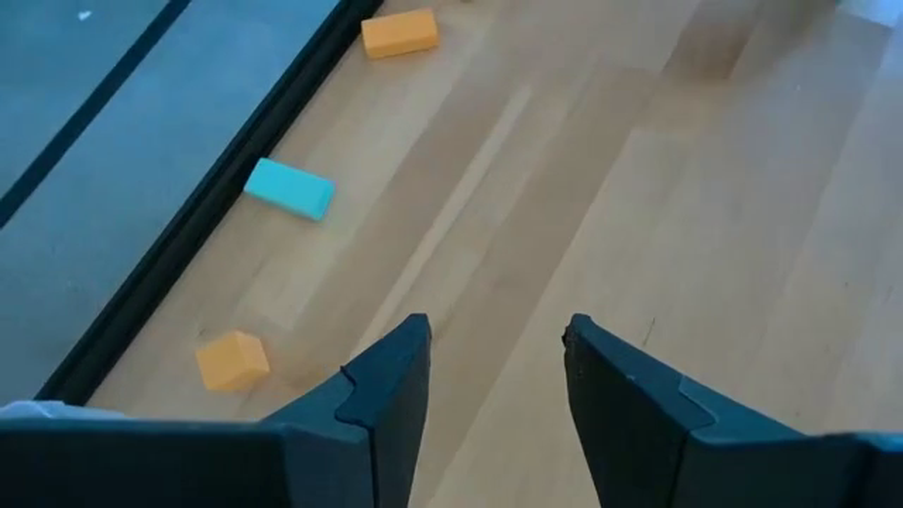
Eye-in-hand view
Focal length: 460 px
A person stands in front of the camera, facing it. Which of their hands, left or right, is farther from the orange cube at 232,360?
left
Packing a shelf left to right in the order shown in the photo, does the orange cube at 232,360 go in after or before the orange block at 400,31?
before
